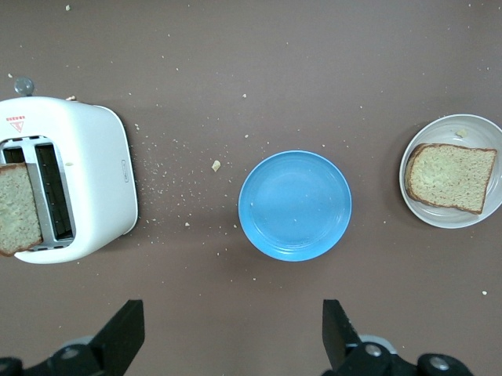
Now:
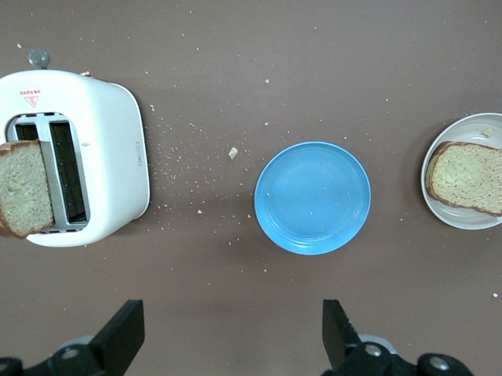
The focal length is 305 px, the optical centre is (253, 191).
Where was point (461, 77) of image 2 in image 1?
[431, 82]
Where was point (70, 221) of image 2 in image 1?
[57, 238]
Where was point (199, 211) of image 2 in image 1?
[187, 224]
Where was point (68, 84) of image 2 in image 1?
[51, 109]
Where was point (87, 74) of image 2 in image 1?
[72, 99]
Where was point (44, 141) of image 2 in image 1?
[30, 163]
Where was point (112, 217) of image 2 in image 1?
[99, 232]
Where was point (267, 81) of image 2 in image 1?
[244, 95]
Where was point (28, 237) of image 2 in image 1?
[16, 255]
